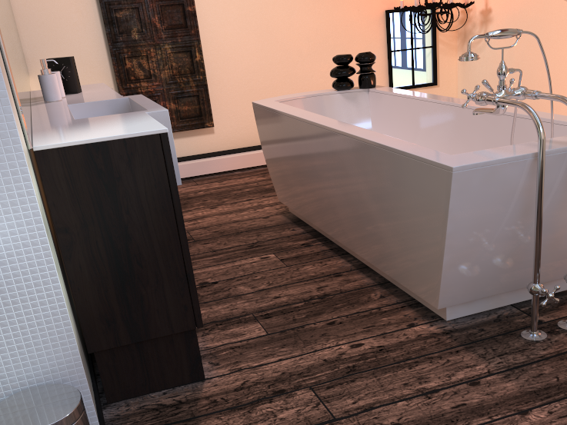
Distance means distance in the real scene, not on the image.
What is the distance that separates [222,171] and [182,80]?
734 mm

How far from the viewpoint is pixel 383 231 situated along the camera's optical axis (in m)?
2.64

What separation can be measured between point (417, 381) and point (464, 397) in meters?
0.17

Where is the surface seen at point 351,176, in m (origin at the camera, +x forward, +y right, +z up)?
(2.80, 0.28, 0.15)

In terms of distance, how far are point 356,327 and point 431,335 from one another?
287mm

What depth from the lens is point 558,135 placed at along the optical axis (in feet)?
8.56

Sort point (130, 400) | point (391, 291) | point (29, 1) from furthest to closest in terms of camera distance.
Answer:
point (29, 1) → point (391, 291) → point (130, 400)

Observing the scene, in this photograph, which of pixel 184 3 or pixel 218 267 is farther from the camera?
pixel 184 3

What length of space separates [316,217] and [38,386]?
1864 millimetres

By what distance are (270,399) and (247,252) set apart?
4.56 feet

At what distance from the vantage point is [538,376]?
2.09 meters

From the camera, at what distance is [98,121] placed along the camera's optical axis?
2244 millimetres

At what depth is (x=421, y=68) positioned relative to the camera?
18.9ft

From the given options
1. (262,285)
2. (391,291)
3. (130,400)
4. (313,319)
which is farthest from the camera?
(262,285)

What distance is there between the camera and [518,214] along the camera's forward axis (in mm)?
2236

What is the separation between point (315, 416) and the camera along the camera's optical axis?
200cm

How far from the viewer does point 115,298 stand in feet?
6.78

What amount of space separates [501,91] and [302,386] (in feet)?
3.97

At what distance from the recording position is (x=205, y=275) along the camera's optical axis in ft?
10.5

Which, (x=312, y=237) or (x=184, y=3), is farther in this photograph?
(x=184, y=3)

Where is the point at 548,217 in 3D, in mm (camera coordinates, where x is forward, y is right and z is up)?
(2294, 901, -16)

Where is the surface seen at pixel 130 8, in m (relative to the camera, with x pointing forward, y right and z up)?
(4.87, -1.06, 1.42)

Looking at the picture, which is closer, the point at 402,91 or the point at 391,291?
the point at 391,291
